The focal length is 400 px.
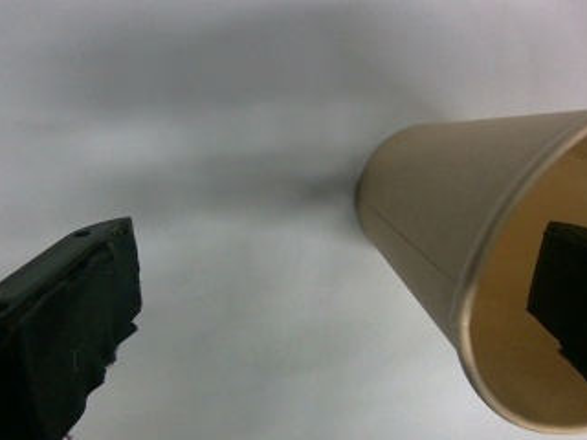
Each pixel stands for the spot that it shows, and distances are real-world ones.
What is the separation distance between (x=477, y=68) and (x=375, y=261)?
8.1cm

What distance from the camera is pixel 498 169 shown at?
0.073 metres

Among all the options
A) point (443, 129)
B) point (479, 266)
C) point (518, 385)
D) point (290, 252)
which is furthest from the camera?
point (290, 252)

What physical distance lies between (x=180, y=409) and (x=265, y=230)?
3.13 inches

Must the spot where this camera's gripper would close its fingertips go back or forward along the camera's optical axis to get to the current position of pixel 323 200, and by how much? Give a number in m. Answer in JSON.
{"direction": "forward", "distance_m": 0.032}

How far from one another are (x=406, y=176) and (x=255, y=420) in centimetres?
12.0

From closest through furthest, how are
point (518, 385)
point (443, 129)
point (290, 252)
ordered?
point (518, 385) < point (443, 129) < point (290, 252)

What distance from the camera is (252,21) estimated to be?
0.408ft

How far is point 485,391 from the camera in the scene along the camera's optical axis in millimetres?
76

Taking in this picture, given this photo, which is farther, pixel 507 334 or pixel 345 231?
pixel 345 231

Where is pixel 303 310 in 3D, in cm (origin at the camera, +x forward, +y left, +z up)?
(15.6, -0.4, -3.5)

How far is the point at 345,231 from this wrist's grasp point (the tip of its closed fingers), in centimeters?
3.8

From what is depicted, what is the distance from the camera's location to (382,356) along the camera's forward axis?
0.170 m

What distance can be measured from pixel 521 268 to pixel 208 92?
0.115 m

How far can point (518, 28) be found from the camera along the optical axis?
143 mm

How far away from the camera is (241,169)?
0.136m

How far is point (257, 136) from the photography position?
13.4cm

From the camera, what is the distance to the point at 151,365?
0.486 feet

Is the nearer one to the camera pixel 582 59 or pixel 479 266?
pixel 479 266

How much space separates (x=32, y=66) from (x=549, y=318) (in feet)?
0.488

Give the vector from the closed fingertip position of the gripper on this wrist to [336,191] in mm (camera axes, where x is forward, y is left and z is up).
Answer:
(32, -5, 18)

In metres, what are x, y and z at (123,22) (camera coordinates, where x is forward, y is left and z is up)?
(0.117, 0.050, 0.058)

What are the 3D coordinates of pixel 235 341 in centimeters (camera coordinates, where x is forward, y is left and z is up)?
(15.3, 2.2, -4.7)

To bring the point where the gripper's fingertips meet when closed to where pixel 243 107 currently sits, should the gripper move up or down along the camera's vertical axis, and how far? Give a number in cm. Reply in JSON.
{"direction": "up", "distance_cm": 4.5}

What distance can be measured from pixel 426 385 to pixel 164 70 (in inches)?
6.59

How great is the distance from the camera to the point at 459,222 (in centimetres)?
7.6

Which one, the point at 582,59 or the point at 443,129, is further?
the point at 582,59
